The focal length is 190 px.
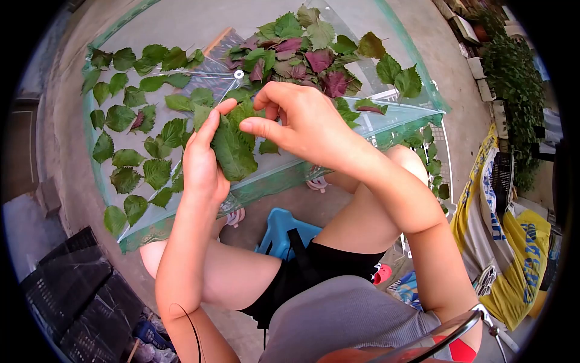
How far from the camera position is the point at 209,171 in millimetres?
194

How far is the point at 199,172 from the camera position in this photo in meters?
0.189

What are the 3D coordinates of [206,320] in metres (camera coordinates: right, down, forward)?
(-0.140, 0.235, 0.236)

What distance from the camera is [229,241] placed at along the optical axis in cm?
78.2

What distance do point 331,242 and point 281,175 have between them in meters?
0.255

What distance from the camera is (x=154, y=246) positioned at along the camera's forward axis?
250mm

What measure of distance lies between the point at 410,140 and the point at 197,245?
0.701 meters

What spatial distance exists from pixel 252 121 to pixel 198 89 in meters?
0.323

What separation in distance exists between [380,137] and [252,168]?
19.9cm

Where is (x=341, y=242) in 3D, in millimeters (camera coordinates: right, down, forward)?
(126, 130, 393)

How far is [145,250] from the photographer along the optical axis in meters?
0.245

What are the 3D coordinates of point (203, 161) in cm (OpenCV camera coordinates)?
(-9.3, -2.6, 19.0)

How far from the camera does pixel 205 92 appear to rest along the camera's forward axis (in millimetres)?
401

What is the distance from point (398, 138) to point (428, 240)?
0.465 meters

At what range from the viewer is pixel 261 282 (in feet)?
1.293

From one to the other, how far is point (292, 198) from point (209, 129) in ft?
2.039

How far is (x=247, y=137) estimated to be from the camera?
0.740 feet

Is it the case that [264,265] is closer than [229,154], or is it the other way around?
[229,154]

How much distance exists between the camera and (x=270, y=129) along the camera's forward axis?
0.618 feet
